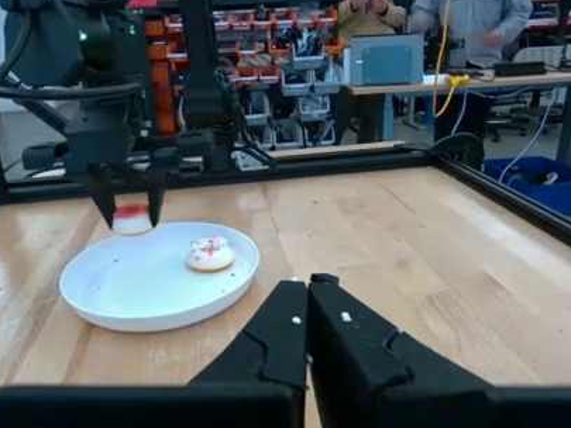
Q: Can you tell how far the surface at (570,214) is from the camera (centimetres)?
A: It's 251.8 centimetres away.
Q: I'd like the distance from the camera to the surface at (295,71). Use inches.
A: 90.0 inches, roughly.
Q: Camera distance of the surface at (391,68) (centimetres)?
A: Somewhere near 231.0 centimetres.
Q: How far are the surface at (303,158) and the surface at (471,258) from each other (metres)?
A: ~0.396 metres
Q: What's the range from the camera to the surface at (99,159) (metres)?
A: Estimated at 0.380 metres.
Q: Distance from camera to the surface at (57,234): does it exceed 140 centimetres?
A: no
